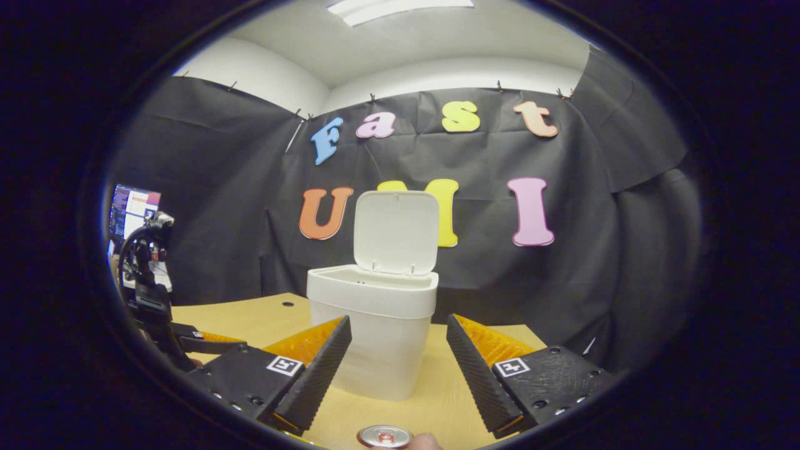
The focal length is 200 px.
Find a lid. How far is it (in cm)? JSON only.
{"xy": [395, 239], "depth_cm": 43.5}
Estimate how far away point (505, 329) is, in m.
0.595
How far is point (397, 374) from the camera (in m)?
0.244
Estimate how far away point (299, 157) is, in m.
1.099
